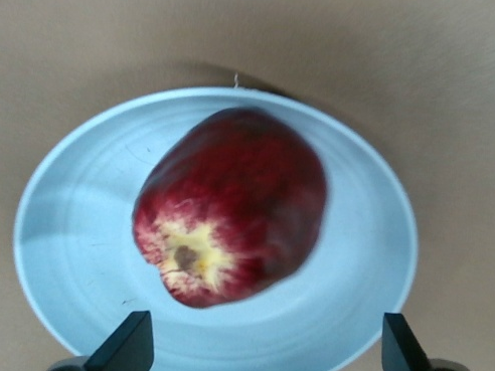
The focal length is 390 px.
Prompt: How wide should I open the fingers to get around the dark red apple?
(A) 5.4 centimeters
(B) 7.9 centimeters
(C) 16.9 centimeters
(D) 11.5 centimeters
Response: (B)

